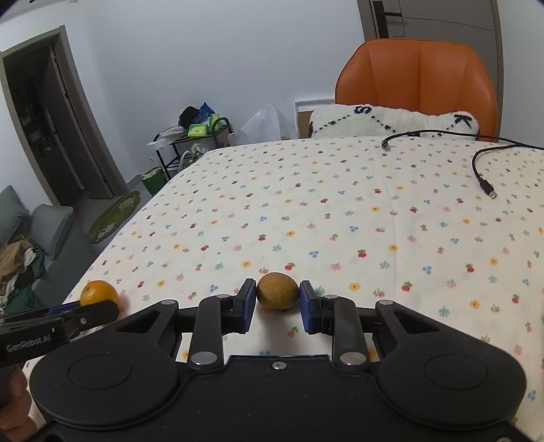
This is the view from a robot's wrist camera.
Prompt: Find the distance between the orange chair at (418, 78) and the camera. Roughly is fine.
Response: 56cm

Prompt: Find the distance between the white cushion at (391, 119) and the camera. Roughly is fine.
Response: 57cm

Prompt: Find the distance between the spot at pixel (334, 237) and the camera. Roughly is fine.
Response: 21cm

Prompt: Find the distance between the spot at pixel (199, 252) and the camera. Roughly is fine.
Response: 23cm

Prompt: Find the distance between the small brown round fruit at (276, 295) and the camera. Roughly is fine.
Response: 13cm

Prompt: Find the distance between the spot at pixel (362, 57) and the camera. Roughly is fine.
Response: 61cm

